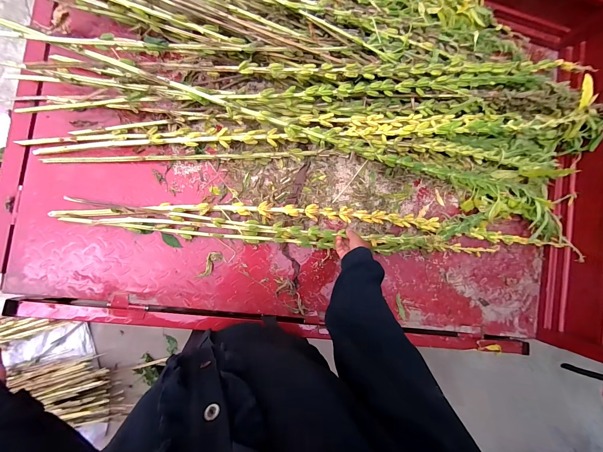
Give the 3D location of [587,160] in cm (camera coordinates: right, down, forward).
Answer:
(83.5, -19.1, 80.1)

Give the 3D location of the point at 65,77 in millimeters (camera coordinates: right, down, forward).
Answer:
(-503, -316, 584)

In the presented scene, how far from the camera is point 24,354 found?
109.5 centimetres

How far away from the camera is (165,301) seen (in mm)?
677

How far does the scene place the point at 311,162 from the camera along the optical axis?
0.747m

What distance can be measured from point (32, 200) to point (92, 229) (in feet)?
0.480

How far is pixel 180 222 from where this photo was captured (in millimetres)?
666

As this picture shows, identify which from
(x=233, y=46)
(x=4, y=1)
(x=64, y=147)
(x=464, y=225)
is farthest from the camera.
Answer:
(x=4, y=1)

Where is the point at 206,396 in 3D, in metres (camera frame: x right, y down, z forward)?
(-0.090, 0.162, 0.261)

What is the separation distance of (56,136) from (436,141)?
922 millimetres

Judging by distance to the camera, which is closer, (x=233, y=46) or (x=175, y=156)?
(x=233, y=46)

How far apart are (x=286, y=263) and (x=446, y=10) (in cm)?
82.5

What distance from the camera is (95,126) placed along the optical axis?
2.165ft

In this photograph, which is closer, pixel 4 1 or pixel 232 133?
pixel 232 133

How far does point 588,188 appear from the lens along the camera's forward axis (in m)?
0.789

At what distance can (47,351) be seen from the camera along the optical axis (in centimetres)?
109.4

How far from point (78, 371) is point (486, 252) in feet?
5.053

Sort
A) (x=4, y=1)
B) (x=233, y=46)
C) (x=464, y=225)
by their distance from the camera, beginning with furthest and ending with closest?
1. (x=4, y=1)
2. (x=464, y=225)
3. (x=233, y=46)

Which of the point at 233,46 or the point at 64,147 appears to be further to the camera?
the point at 64,147

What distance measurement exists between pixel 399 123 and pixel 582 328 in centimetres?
76.7

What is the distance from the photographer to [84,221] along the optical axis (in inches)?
25.35

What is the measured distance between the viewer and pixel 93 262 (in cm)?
65.9

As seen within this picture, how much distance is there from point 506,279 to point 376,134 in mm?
614
